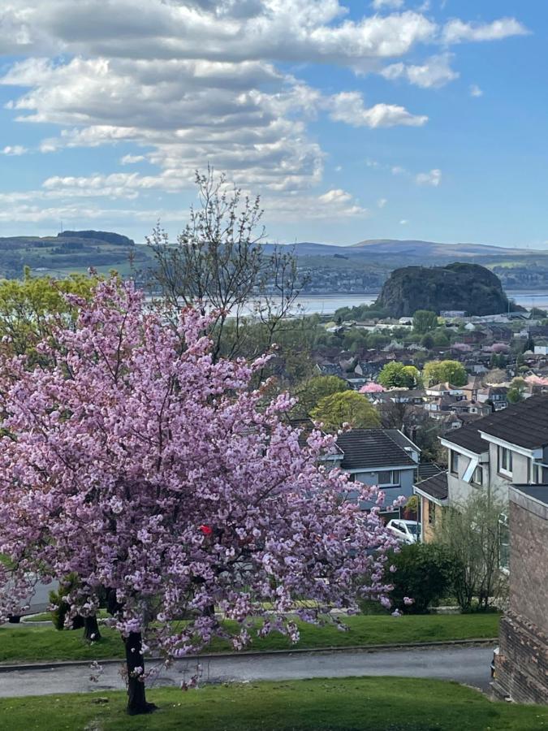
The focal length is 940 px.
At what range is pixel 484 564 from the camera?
29.3 meters

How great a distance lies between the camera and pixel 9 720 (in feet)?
52.2

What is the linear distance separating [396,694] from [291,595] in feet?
20.8

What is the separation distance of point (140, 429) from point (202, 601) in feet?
8.97

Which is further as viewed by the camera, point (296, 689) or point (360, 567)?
point (296, 689)

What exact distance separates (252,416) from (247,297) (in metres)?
15.4

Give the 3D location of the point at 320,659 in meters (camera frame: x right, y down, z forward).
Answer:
(1.15, 7.34, 23.31)

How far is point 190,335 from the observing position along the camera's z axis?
15328mm

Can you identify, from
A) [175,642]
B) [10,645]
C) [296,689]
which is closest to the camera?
[175,642]

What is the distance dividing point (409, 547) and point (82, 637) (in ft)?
34.6

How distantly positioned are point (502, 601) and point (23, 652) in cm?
1446

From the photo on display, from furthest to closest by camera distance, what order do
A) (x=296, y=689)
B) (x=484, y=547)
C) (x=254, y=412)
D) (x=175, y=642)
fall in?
1. (x=484, y=547)
2. (x=296, y=689)
3. (x=254, y=412)
4. (x=175, y=642)

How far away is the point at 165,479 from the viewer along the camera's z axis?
44.3ft

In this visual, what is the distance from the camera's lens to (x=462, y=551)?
2905 centimetres

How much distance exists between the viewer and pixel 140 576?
1288 cm

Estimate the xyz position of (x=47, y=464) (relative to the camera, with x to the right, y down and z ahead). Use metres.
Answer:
(-3.31, 1.45, 13.66)

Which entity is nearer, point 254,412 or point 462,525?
point 254,412

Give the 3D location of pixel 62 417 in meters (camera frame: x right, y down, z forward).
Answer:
(-3.67, 0.91, 16.20)

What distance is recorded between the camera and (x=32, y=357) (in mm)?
30297

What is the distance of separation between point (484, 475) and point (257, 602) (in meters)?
24.0

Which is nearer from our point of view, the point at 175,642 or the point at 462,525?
the point at 175,642

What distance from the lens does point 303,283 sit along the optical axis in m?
32.0

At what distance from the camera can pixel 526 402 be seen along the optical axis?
36031 mm
